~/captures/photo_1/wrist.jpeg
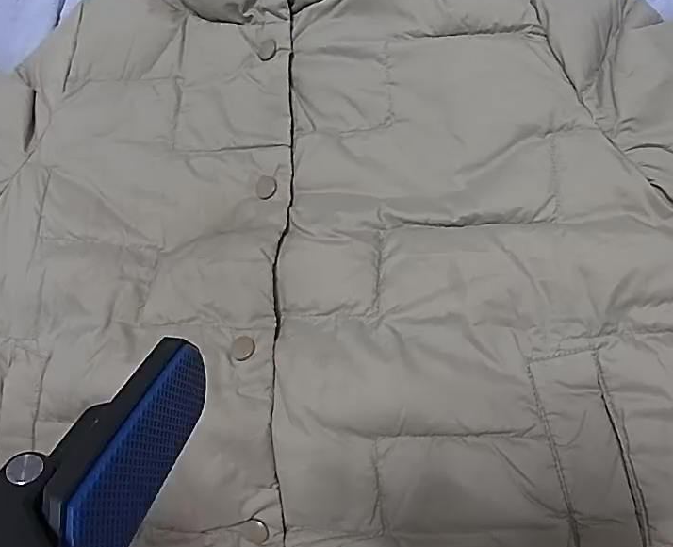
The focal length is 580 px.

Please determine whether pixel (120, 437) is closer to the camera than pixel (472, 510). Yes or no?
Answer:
Yes.
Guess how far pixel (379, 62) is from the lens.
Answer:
Roughly 35.3 centimeters.
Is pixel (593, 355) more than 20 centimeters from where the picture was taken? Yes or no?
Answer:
Yes.
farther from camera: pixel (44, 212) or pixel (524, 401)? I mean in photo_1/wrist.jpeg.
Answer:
Pixel (44, 212).
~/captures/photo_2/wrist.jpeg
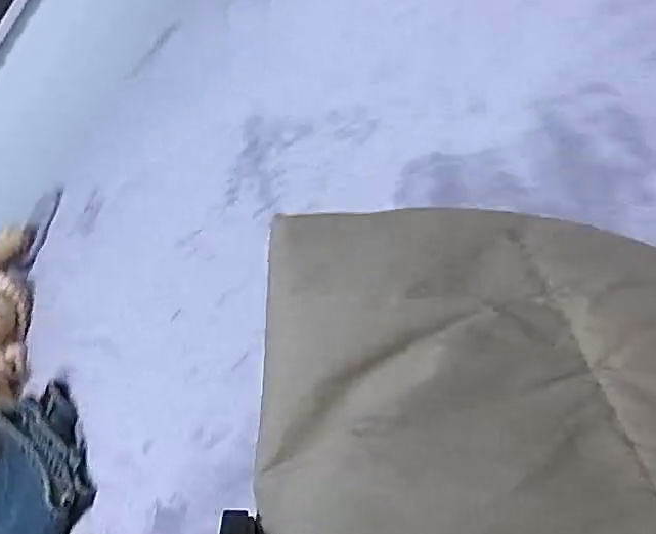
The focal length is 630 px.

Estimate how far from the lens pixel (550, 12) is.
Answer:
Roughly 33.8 centimeters.
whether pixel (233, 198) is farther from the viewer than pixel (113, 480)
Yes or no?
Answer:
Yes.
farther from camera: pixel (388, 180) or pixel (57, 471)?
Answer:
Pixel (57, 471).
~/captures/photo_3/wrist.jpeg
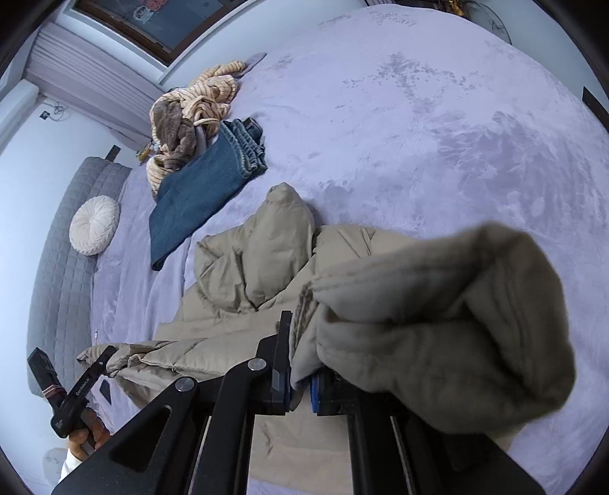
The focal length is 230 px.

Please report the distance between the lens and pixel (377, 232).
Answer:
Roughly 24.3 centimeters.
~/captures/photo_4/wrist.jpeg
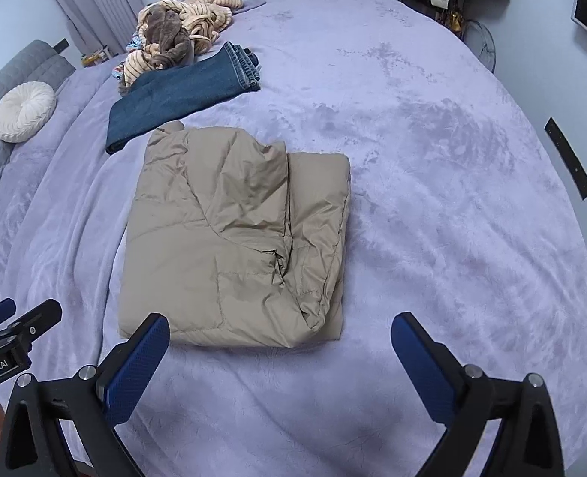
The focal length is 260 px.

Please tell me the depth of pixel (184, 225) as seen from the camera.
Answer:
Roughly 28.2 centimeters.
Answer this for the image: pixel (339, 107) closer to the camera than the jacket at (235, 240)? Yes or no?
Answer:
No.
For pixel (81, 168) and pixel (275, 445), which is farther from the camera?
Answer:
Pixel (81, 168).
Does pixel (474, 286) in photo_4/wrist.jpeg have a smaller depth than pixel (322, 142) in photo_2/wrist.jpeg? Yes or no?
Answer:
Yes.
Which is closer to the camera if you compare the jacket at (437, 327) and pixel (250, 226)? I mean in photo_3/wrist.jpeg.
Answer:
The jacket at (437, 327).
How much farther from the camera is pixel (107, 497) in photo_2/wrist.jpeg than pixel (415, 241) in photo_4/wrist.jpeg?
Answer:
18.8 centimeters.
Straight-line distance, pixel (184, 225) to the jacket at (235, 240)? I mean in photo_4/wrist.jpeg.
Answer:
Roughly 6.5 centimeters.
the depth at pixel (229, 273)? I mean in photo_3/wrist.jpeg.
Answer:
Roughly 31.3 centimeters.
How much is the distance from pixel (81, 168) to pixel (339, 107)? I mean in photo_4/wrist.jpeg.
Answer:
Roughly 66.0 centimeters.
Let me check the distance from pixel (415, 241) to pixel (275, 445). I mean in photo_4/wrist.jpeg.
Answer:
Roughly 32.6 centimeters.
